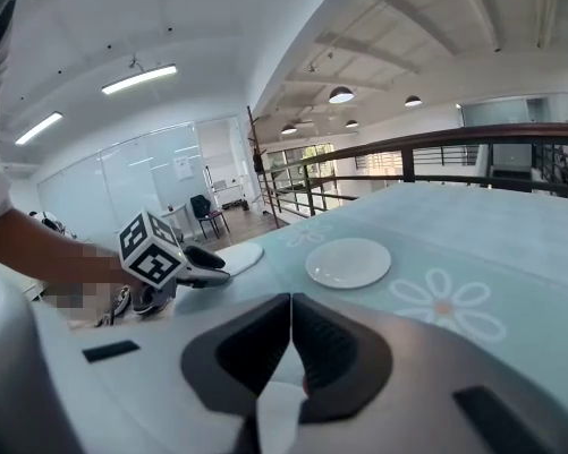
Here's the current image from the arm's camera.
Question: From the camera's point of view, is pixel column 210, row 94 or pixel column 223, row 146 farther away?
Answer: pixel column 223, row 146

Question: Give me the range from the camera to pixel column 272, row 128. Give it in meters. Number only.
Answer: 4.99

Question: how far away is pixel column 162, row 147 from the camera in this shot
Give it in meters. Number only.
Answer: 2.82

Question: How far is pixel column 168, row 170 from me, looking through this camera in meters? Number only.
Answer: 2.97

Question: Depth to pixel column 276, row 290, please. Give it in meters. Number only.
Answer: 0.29

